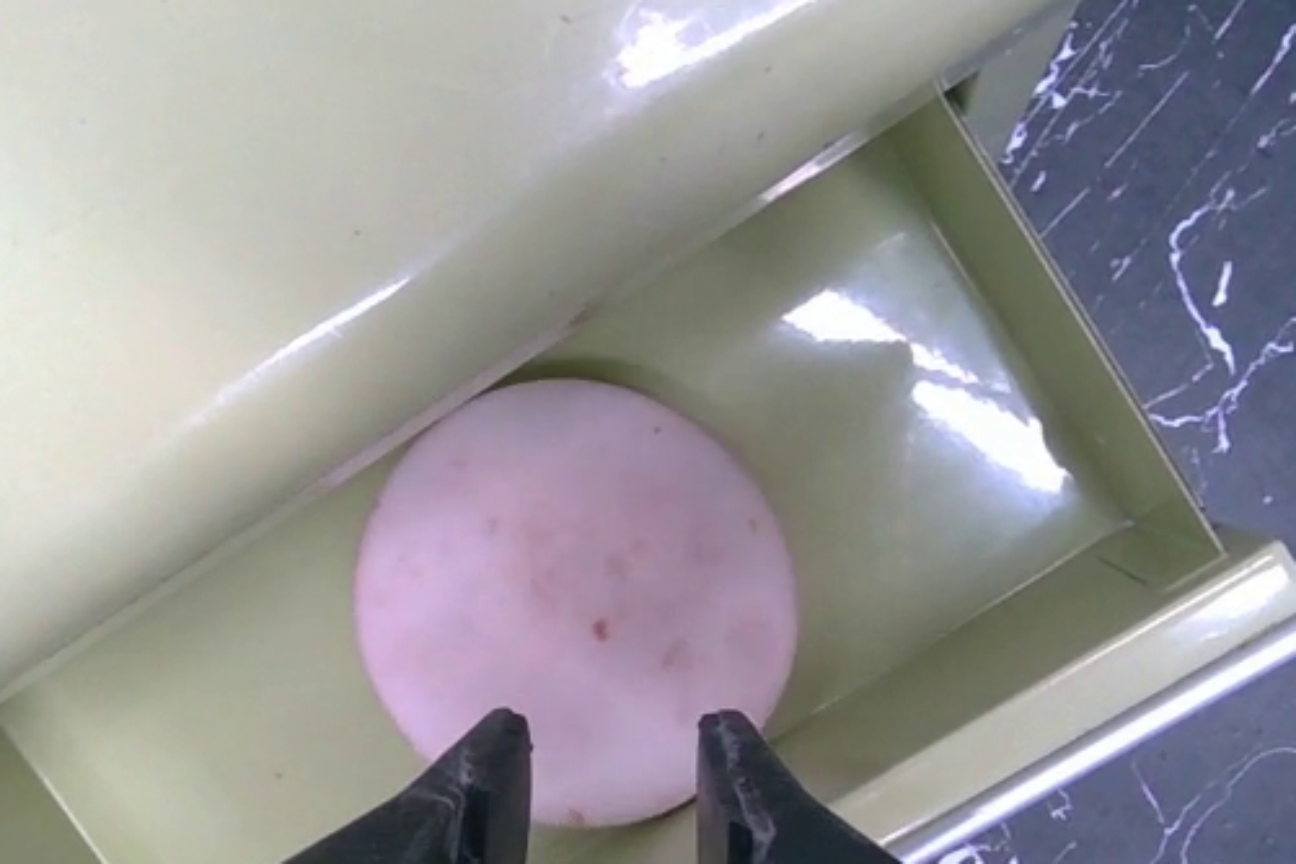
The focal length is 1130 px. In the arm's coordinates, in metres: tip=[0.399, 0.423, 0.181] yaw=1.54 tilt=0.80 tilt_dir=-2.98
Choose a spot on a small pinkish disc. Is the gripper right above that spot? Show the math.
Small pinkish disc: pixel (575, 565)
Spot straight below the gripper: (685, 665)
Gap right in the picture ≈ -0.020 m
Gap up in the picture ≈ 0.019 m
Picture right, in the arm's axes = (cos(yaw), sin(yaw)) = (cos(1.54), sin(1.54)) = (0.031, 1.000)
Picture up, in the arm's axes = (-sin(yaw), cos(yaw)) = (-1.000, 0.031)
Move = gap right · picture right + gap up · picture up = -0.020 · (0.031, 1.000) + 0.019 · (-1.000, 0.031) = (-0.020, -0.019) m
New position = tip + move = (0.399, 0.423) + (-0.020, -0.019) = (0.379, 0.404) m
Distance to move = √((-0.020)² + (-0.019)²) = 0.028 m
Lined up (within 0.02 m)? 0.028 ≥ 0.02, so no
